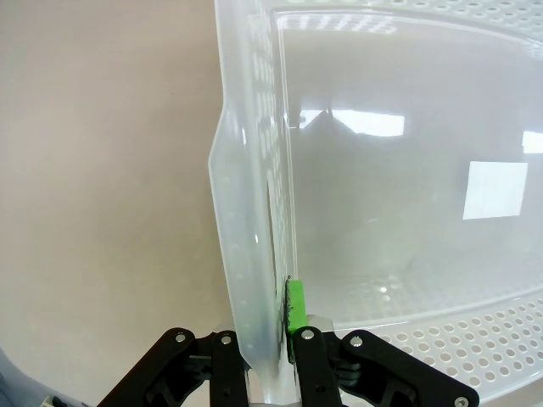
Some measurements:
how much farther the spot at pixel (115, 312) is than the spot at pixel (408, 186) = 0.055 meters
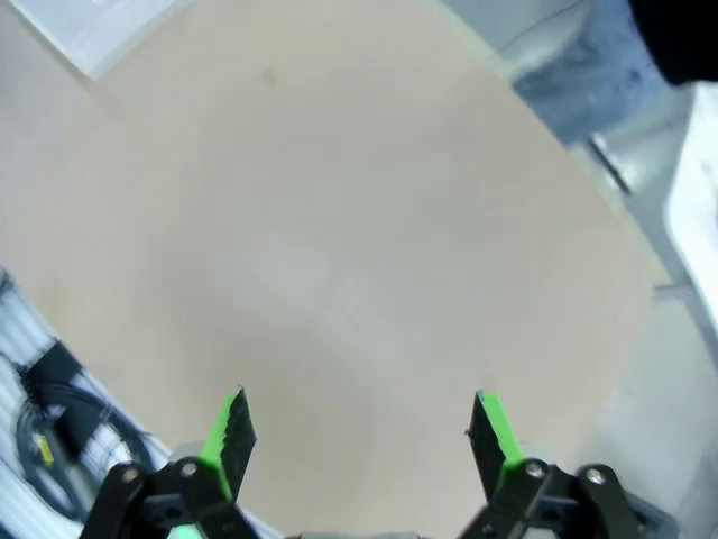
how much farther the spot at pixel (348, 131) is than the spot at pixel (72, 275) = 0.081 meters
